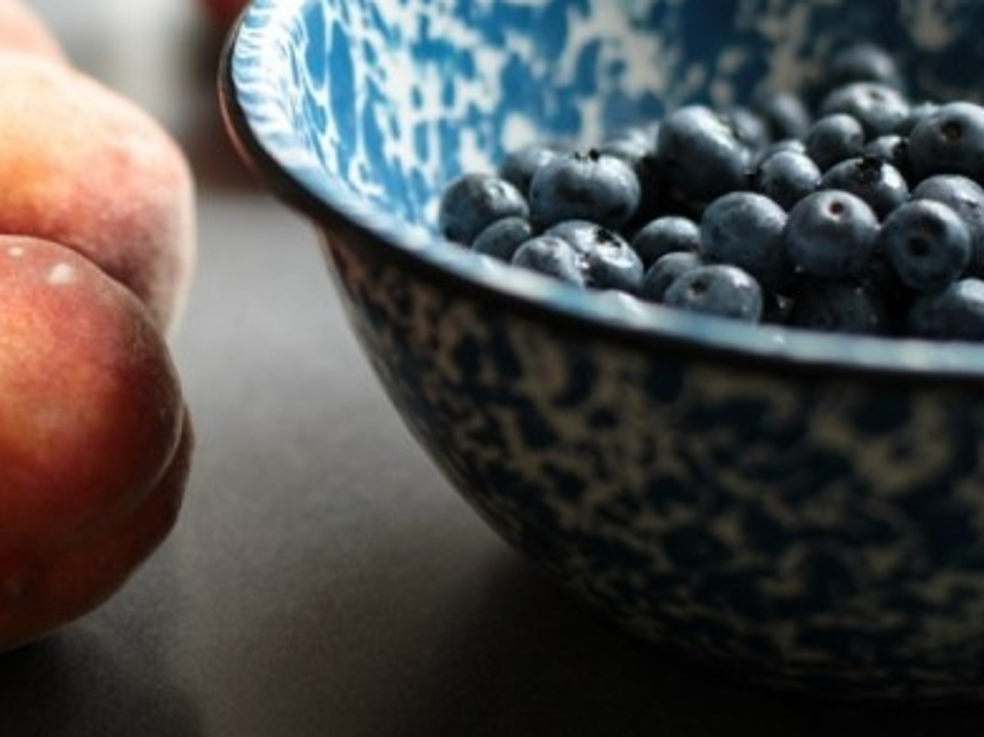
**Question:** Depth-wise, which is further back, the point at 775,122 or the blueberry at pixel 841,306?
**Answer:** the point at 775,122

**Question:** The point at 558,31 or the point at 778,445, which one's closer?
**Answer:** the point at 778,445

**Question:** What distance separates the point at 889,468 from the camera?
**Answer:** approximately 15.8 inches

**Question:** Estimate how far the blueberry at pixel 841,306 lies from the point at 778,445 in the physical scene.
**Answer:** approximately 2.2 inches

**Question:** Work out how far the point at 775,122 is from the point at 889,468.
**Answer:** approximately 6.9 inches

